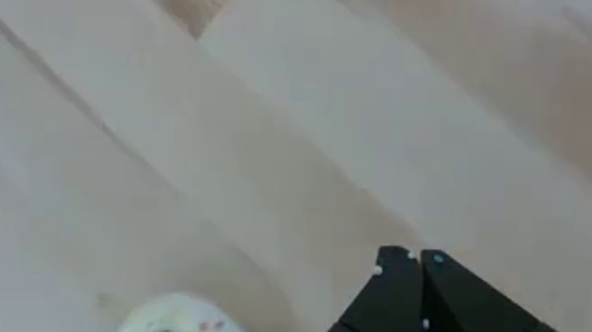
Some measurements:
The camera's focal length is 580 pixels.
| the point at (447,262) → the point at (327,43) length (mm) | 103 |
| more distant: the point at (42,97) or the point at (417,20) | point at (42,97) |
| the point at (447,262) distance to camera (mm) | 97 |
| depth reading for the point at (496,85) (mm) | 165 |
| the point at (327,43) observed depth (mm) | 183 |
| camera range to the point at (417,9) (mm) | 173 |
| depth of the point at (257,178) (mm) | 191 |
